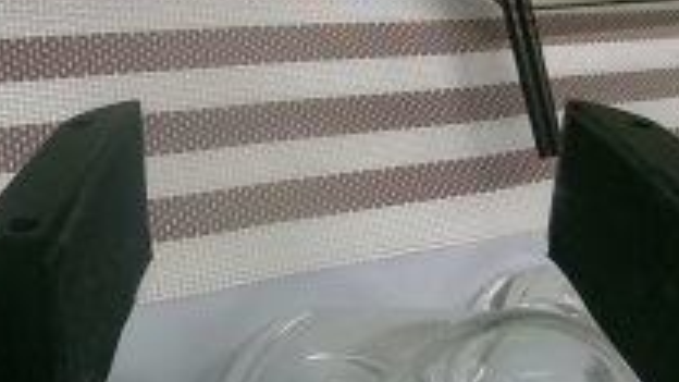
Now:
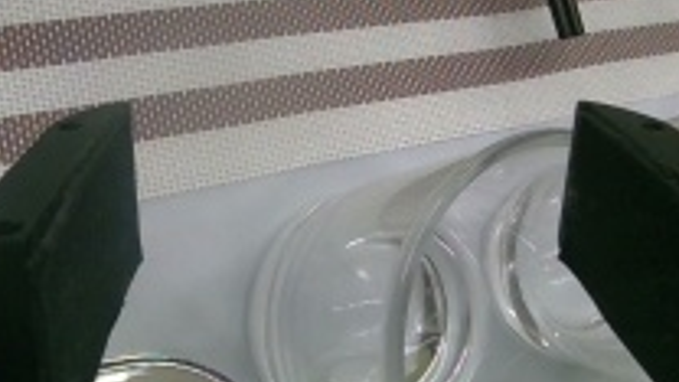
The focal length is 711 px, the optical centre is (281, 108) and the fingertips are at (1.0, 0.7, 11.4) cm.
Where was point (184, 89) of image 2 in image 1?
[157, 197]
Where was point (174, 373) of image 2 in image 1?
out of view
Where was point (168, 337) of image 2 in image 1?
out of view
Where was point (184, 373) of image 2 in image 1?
out of view
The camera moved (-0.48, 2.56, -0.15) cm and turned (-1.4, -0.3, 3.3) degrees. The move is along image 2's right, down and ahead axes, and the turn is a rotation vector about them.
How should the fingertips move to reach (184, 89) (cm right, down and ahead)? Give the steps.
In image 1: (157, 197)
Lens distortion: small
Corrected for the turn = (157, 197) rotated by (1.4, 0.3, -3.3) degrees = (166, 186)
Disparity in y = 186 - 89 = 97 px
Pixels from centre = 186 - 108 = 78 px
Depth = (focal length * move down - pixels from centre * move ahead) / disparity = (711 * 2.56 - 78 * (-0.15)) / 97 = (1820.16 - (-11.7)) / 97 = 1831.86 / 97 = 18.9 cm
Right of the camera = (x - centre x) * depth / focal length = (184 - 281) * 18.9 / 711 = -2.6 cm
Down from the camera = (y - centre y) * depth / focal length = (89 - 108) * 18.9 / 711 = -0.5 cm
From the fingertips = (right, down, depth) - fingertips = (-2.6, -0.5, 18.9) - (1.0, 0.7, 11.4) = (-3.6, -1.2, 7.5) cm
Between the fingers? no
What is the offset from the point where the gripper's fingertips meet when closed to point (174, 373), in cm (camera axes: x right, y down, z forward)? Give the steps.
In image 1: out of view, so can't triangulate
Depth ≈ 15.3 cm
Right of the camera = (x - centre x) * depth / focal length = (174 - 281) * 15.3 / 711 = -2.3 cm
Down from the camera = (y - centre y) * depth / focal length = (373 - 108) * 15.3 / 711 = 5.7 cm
From the fingertips = (right, down, depth) - fingertips = (-2.3, 5.7, 15.3) - (1.0, 0.7, 11.4) = (-3.3, 5.0, 3.9) cm
Between the fingers? no
